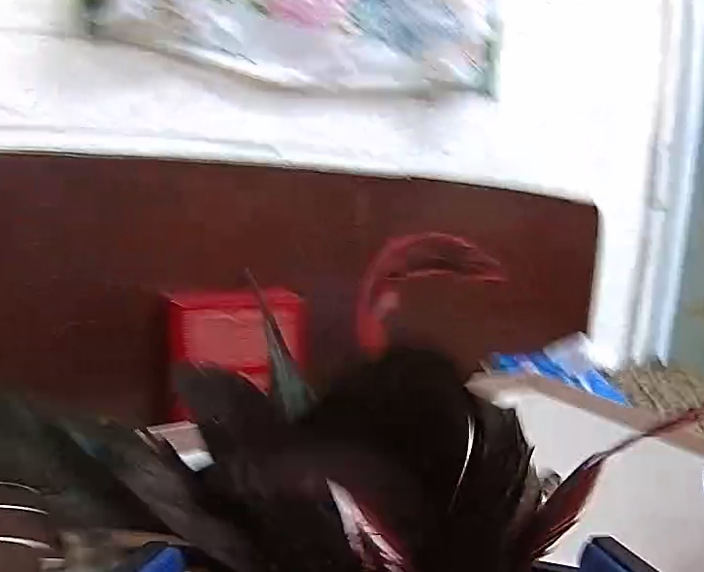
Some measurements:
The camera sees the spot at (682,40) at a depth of 1.024 meters.
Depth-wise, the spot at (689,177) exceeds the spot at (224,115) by 0.508 meters.
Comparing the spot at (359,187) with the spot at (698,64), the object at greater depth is the spot at (698,64).
